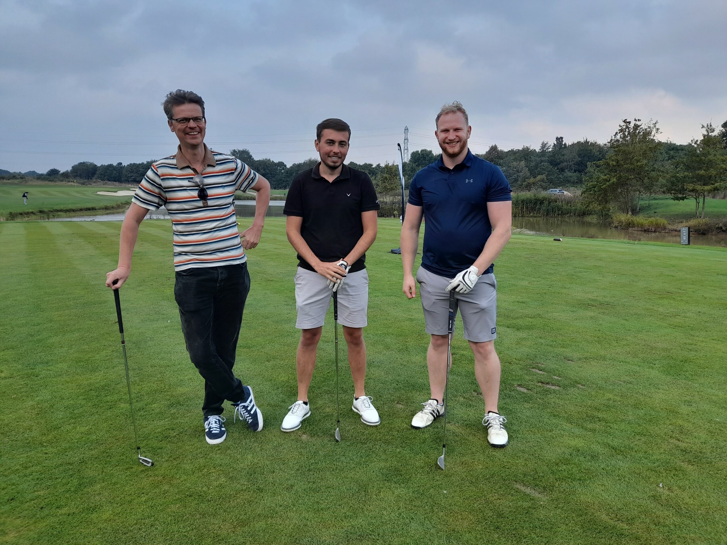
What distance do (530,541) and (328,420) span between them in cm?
160

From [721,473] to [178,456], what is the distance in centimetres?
313

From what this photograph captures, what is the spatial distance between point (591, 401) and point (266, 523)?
2599 mm

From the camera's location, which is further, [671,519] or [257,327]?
[257,327]

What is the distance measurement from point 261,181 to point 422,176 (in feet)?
3.72

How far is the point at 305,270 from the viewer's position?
3.43m

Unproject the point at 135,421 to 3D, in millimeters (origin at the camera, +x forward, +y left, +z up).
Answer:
(3229, 1524, -995)

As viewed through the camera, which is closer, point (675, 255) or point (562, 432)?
point (562, 432)

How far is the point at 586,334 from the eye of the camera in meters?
5.36

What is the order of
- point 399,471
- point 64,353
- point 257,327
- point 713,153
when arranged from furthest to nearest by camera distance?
point 713,153 > point 257,327 > point 64,353 > point 399,471

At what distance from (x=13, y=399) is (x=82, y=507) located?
5.88 feet

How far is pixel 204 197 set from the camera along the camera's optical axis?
2938 mm

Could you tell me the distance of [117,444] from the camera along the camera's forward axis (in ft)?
10.0

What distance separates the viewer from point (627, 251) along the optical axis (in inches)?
495

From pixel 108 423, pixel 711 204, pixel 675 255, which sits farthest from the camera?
pixel 711 204

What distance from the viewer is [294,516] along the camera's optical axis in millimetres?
2361

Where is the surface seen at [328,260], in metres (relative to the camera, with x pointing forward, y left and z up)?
(3.37, 0.25, 0.08)

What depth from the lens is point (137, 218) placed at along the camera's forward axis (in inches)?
117

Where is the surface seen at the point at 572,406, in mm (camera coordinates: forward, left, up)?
(3598, -1559, -996)

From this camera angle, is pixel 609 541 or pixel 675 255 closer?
pixel 609 541

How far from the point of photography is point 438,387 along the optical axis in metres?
3.56

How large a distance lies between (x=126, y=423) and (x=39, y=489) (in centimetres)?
78

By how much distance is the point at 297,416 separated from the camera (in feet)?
11.0
